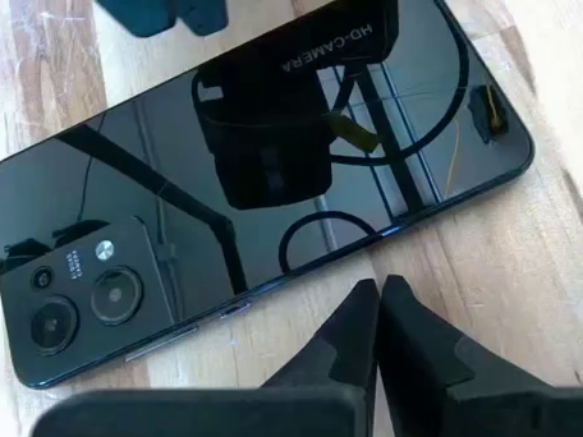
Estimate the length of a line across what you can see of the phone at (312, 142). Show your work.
Real span ~ 15.3 cm
Endpoints: (0, 293), (481, 62)
Apparent span = sqrt((481 - 0)**2 + (293 - 62)**2) = 534 px
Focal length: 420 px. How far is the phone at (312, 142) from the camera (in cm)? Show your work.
Depth = focal length * real span / apparent span = 420 * 15.3 / 534 = 12.0 cm
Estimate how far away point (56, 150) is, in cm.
13.1
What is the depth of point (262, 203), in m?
0.115
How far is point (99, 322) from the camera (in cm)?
11.4
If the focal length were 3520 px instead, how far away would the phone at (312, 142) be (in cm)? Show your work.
Depth = focal length * real span / apparent span = 3520 * 15.3 / 534 = 100.9 cm
